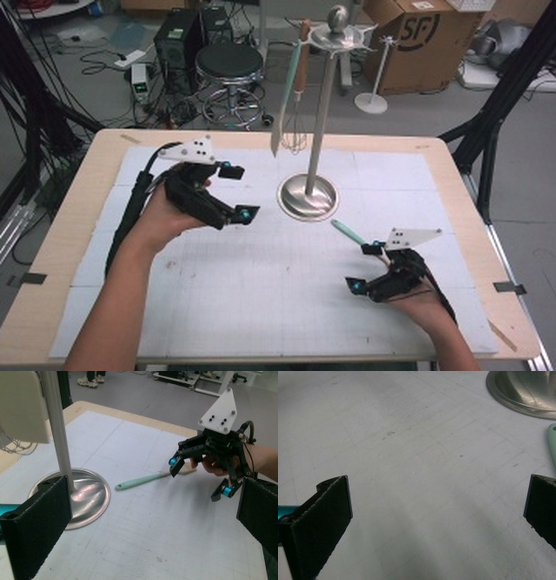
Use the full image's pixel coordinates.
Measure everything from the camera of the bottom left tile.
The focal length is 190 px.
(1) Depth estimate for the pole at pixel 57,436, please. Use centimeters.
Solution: roughly 25.8 centimeters
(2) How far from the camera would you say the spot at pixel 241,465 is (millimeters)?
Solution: roughly 318 millimeters
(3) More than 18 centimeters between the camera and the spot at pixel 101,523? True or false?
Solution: true
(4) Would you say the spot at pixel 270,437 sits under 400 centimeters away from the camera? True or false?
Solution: true
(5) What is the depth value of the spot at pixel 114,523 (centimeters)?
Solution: roughly 32.6 centimeters
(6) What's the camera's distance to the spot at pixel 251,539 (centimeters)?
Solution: roughly 33.8 centimeters
